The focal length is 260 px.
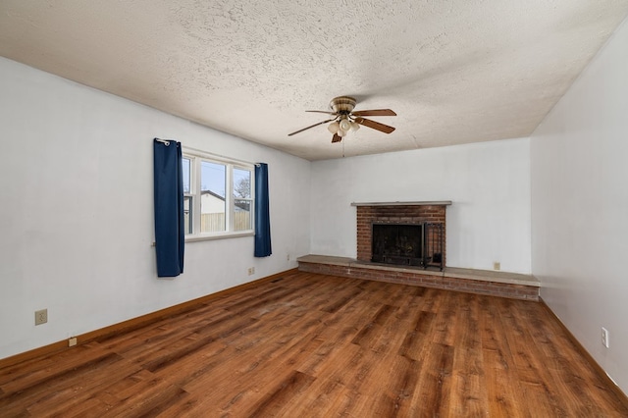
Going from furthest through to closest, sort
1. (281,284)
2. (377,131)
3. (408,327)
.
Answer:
(281,284)
(377,131)
(408,327)

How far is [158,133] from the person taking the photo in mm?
3242

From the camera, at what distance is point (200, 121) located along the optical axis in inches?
142

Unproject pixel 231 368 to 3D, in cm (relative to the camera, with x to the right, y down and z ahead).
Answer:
(-67, 129, 214)

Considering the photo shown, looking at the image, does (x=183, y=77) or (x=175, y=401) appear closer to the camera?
(x=175, y=401)

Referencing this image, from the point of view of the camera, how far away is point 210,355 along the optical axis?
233 cm

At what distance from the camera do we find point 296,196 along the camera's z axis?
5781 millimetres

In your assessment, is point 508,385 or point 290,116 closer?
point 508,385

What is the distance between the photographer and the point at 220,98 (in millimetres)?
2863

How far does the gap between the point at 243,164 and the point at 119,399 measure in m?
3.40

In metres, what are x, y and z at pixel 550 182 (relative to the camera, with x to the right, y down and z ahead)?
(2.84, -0.32, 3.16)

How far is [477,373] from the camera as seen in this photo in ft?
6.75

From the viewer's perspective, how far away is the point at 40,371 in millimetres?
2092

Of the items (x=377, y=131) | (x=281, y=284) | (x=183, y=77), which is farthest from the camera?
(x=281, y=284)

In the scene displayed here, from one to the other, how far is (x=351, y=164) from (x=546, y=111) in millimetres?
3264

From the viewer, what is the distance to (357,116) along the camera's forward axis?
2822 mm

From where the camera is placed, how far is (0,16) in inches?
66.4

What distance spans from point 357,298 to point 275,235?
6.70 ft

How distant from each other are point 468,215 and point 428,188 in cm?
82

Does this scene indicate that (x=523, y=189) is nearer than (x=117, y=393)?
No

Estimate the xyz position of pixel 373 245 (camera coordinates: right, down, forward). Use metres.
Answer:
(1.21, 0.75, 5.37)

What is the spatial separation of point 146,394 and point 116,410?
18 cm

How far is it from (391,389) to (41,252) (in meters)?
3.12
